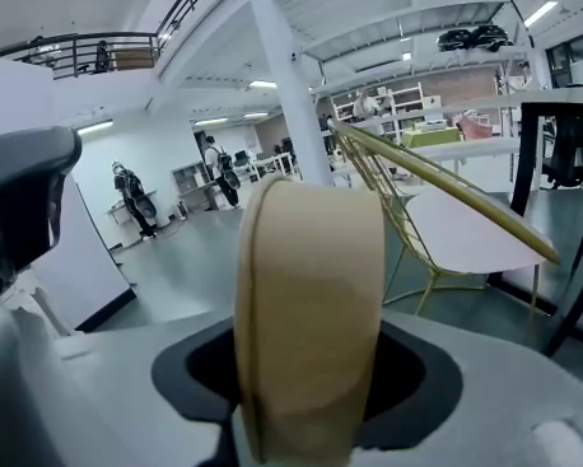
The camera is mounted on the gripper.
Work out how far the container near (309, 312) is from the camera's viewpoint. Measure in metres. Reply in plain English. The camera is 0.08 metres from the container near (309, 312).
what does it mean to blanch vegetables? Boil briefly, then chill in ice water
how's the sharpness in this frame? A bit soft and blurry overall
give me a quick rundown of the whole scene The view is tilted and looks across a large indoor workspace with white walls, a grey floor and ceiling lights. A tan object fills the foreground between black gripper parts, with a chair to the right. Farther back there are people wearing gear on their backs, shelves and a railed upper level.
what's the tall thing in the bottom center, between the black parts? A tan, cardboard-like object
